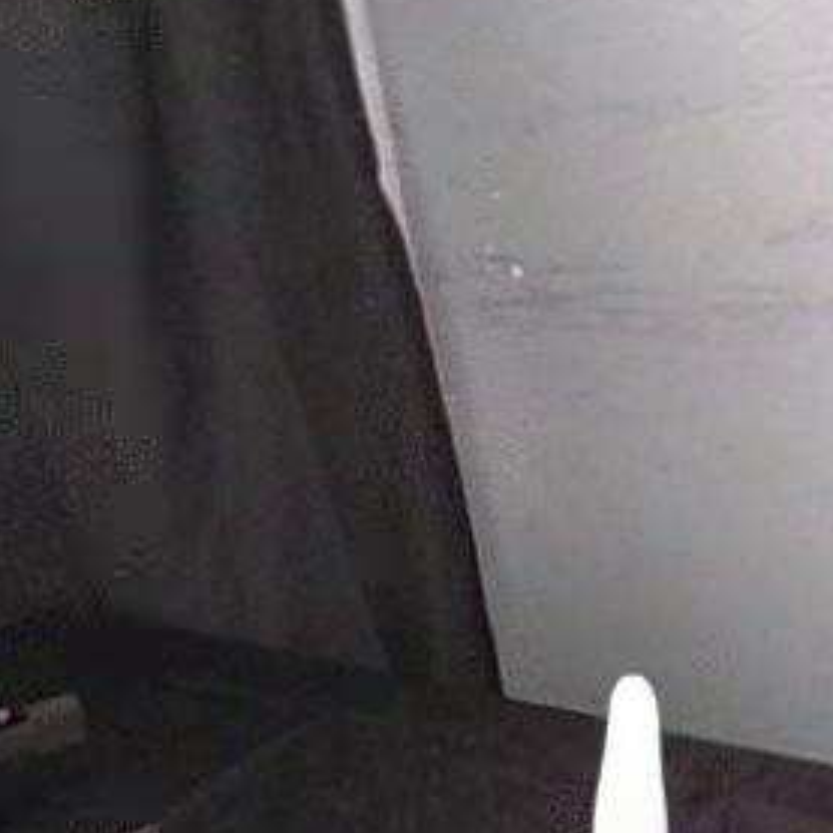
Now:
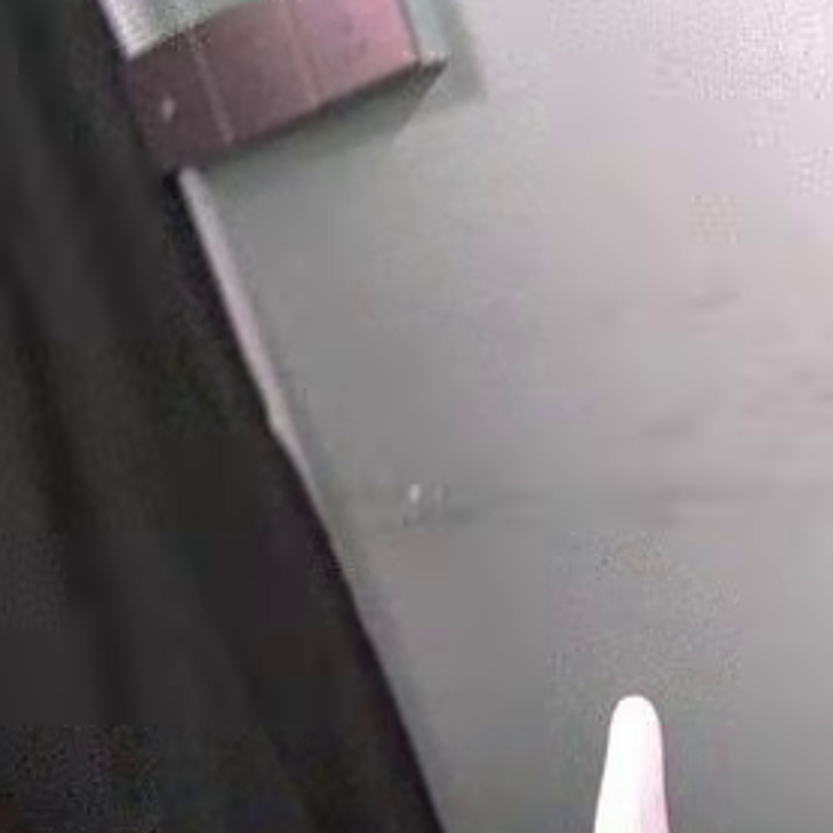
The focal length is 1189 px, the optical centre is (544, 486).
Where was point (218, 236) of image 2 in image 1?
out of view
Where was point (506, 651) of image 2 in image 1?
[584, 447]
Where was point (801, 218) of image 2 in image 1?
out of view
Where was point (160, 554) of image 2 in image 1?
[249, 294]
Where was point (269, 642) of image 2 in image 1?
[345, 402]
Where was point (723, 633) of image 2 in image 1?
[816, 456]
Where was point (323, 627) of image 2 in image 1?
[401, 395]
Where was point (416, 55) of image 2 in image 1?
out of view
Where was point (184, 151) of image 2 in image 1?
out of view
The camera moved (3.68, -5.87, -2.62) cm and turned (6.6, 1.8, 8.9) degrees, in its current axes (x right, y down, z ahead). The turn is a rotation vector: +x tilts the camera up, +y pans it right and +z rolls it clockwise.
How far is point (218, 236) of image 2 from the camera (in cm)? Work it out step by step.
Same point in image 1: out of view, so can't triangulate
Estimated depth ≈ 94.6 cm
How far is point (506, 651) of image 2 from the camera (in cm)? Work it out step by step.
Same point in image 1: (584, 447)
Lens distortion: small
Corrected for the turn = (584, 447) rotated by (-6.6, -1.8, -8.9) degrees = (551, 581)
Disparity in y = 581 - 651 = -70 px
Pixels from centre = 581 - 486 = 95 px
Depth = (focal length · move down - pixels from centre · move ahead) / disparity = (1189 · (-5.87) - 95 · (-2.62)) / (-70) = (-6979.43 - (-248.9)) / (-70) = -6730.53 / (-70) = 96.2 cm
